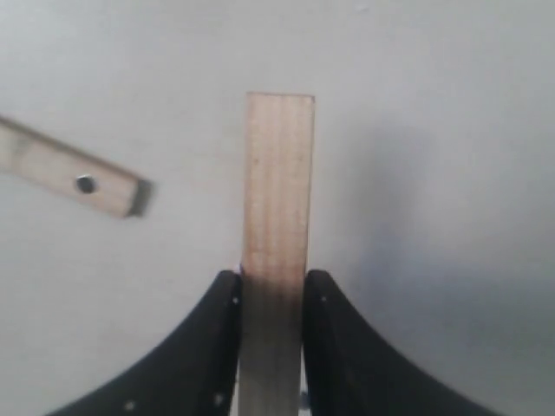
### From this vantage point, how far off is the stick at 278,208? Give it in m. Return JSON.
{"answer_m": 0.099}

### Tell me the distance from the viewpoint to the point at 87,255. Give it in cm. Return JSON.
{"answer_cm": 17.7}

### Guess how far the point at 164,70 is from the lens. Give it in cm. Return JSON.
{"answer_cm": 16.3}

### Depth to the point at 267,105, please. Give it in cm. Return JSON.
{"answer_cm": 9.5}

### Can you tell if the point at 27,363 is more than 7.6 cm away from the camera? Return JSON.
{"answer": true}

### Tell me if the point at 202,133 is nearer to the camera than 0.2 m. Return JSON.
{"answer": true}

